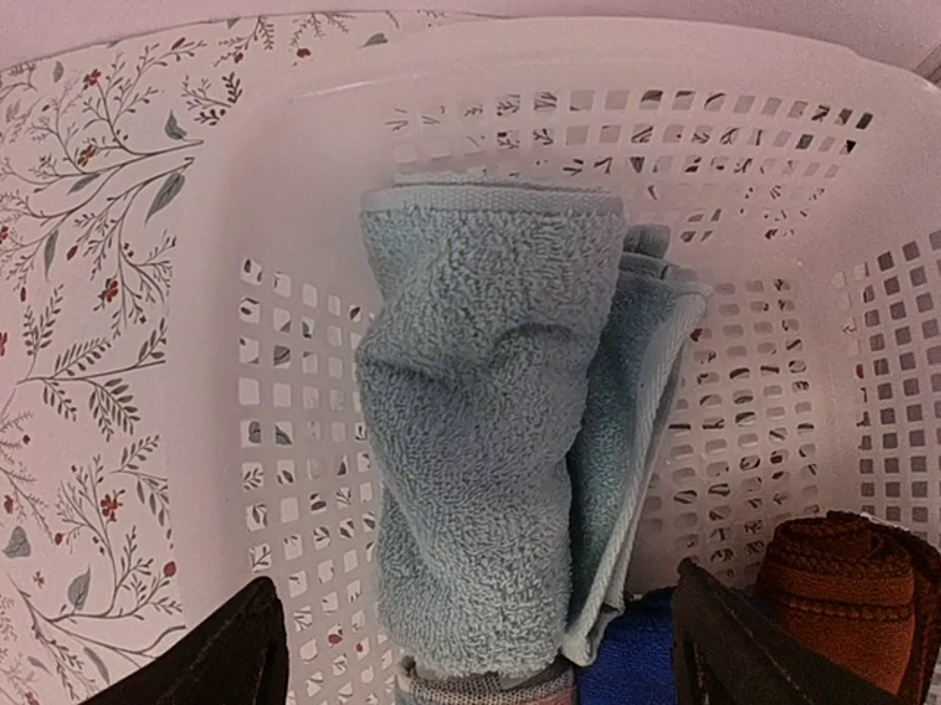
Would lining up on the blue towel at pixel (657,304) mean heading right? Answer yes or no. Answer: Yes
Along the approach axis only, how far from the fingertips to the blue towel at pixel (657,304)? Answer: The blue towel at pixel (657,304): 9 cm.
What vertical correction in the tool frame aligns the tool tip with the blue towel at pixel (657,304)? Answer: The gripper should go 3 cm up.
